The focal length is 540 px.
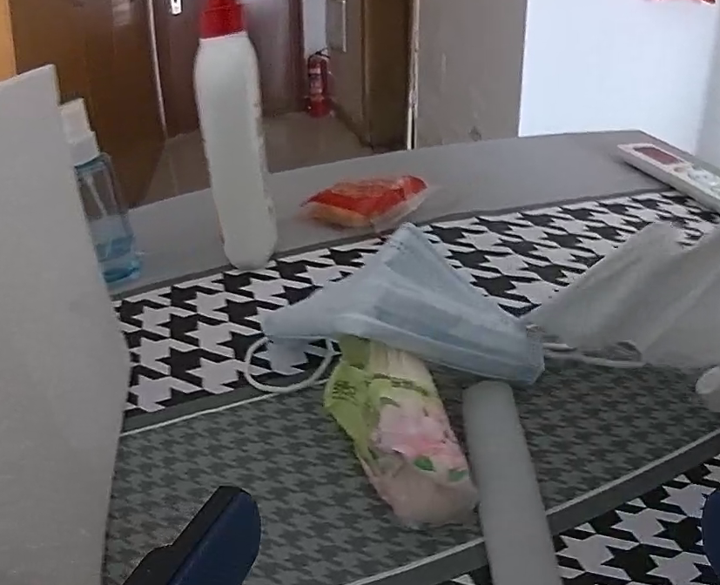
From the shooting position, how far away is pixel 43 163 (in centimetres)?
18.5

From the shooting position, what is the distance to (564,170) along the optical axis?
45.6cm

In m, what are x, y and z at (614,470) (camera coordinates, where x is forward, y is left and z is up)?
(0.186, -0.099, -0.071)

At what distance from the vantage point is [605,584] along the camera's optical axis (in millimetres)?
147

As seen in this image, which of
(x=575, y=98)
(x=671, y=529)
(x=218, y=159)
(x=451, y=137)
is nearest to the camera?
(x=671, y=529)

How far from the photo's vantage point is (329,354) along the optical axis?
0.874ft

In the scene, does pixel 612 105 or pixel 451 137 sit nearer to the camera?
pixel 612 105

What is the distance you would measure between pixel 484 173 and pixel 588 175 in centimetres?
9.6

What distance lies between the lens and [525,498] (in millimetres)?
172

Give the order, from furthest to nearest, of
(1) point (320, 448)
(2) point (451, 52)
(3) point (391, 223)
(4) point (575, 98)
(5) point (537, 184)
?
(2) point (451, 52) → (4) point (575, 98) → (5) point (537, 184) → (3) point (391, 223) → (1) point (320, 448)

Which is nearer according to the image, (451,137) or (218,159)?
(218,159)

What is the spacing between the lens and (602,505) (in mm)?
174

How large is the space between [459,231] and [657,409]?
193 millimetres

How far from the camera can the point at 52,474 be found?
156mm

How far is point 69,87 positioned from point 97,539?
5.670 ft

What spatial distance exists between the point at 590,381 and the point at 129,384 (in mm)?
232

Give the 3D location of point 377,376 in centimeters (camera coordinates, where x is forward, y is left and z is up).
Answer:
(19.4, -0.6, -3.1)

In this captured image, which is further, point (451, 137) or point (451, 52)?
point (451, 137)

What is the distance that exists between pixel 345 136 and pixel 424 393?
3113mm

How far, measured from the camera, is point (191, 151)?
319.5 centimetres

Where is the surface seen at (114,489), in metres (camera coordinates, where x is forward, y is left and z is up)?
(0.205, 0.111, -0.081)

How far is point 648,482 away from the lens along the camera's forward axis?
7.01 inches

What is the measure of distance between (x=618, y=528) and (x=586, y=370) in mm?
89
